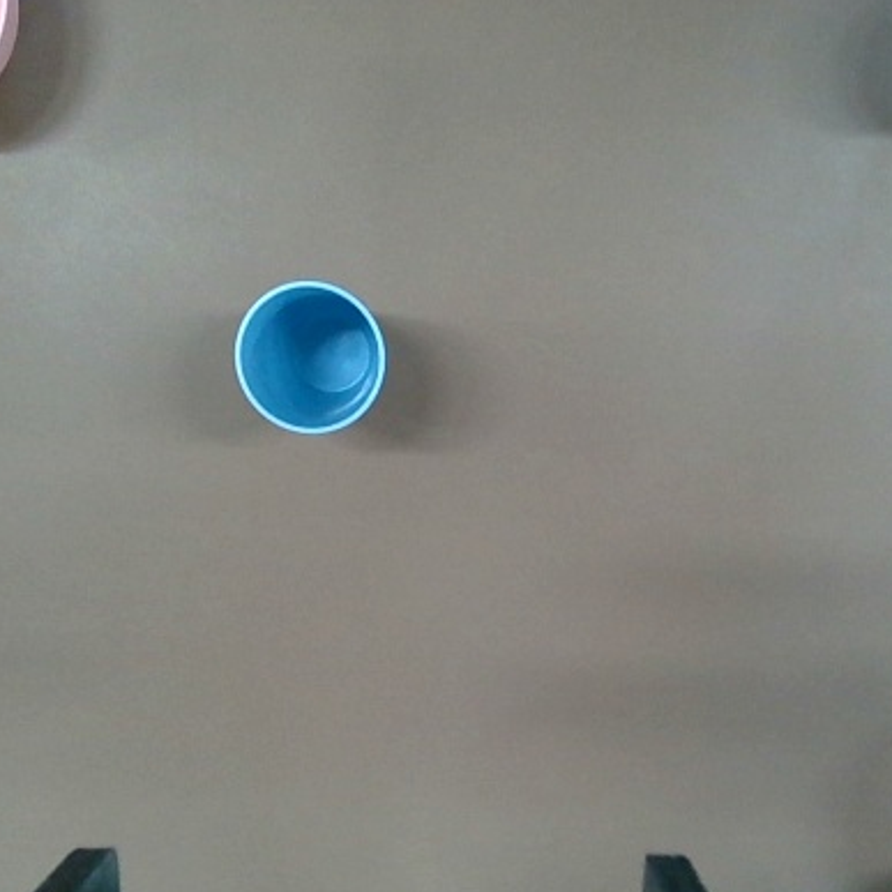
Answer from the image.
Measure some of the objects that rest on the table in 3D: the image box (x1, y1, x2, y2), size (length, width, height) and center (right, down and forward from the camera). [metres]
1. blue cup: [235, 281, 387, 433], [0.079, 0.072, 0.094], [-0.076, -0.051, 0.533] m

